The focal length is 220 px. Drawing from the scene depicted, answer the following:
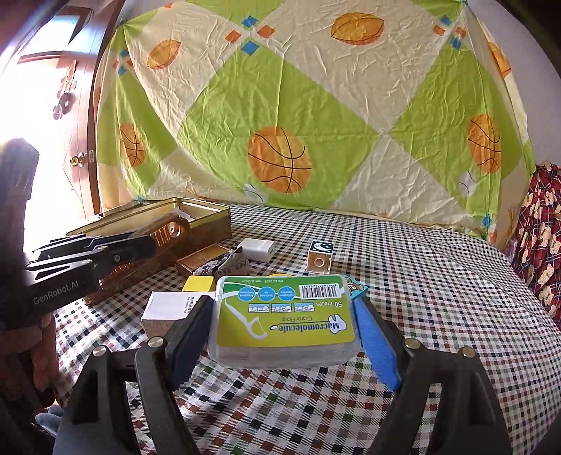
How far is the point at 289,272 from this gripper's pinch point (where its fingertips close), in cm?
15.2

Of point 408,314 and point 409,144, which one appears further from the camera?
point 409,144

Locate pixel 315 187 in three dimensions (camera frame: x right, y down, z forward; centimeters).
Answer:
(7.3, -12.4, 48.3)

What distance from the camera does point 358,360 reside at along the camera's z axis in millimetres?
152

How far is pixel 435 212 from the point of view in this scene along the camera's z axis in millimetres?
430

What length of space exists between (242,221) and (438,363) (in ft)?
1.428

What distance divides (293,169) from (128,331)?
1.459 feet

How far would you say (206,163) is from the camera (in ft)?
1.744

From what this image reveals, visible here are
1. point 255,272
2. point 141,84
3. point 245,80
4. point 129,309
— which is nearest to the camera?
point 129,309

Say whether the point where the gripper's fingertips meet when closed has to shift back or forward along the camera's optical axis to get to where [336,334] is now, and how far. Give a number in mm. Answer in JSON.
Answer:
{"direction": "back", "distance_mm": 32}

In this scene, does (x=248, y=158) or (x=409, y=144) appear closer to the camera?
(x=409, y=144)

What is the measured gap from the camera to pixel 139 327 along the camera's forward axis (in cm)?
16.5

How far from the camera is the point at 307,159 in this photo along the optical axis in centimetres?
46.2

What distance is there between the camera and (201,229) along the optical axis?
316mm

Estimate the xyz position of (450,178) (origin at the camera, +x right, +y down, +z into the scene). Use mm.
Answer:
(404, -152, 390)

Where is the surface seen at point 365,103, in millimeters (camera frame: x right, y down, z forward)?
(182, -307, 382)

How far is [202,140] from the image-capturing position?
49.4 centimetres

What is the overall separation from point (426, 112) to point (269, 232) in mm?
459

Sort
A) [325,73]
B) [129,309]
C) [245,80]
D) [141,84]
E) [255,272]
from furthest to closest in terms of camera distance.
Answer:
[141,84]
[245,80]
[325,73]
[255,272]
[129,309]

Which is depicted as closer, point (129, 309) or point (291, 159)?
point (129, 309)

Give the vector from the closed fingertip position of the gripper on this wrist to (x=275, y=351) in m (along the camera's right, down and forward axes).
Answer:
(-0.005, 0.016, -0.037)

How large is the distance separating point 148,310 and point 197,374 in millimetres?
74

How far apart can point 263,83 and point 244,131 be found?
0.429 ft

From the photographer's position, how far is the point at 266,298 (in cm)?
11.2

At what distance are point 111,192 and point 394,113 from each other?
96.6cm

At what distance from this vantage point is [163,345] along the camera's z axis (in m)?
0.067

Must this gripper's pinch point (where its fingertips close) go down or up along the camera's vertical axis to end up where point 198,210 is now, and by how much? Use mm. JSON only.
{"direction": "up", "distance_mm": 101}
